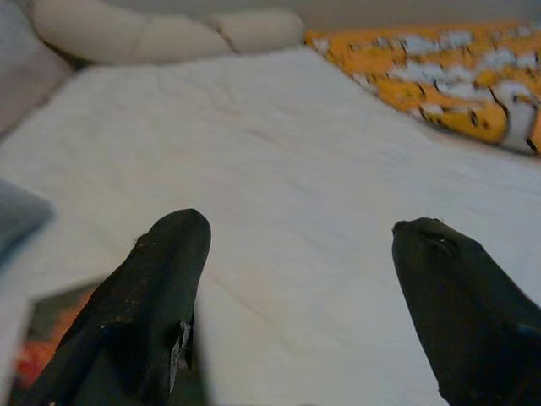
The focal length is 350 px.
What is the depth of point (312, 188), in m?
0.465
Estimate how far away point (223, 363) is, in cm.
27.2
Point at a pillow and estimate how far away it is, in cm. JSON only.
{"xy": [241, 33], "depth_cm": 100.4}
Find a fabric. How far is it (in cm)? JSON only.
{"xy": [468, 79], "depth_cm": 75.9}
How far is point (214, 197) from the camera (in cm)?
45.3
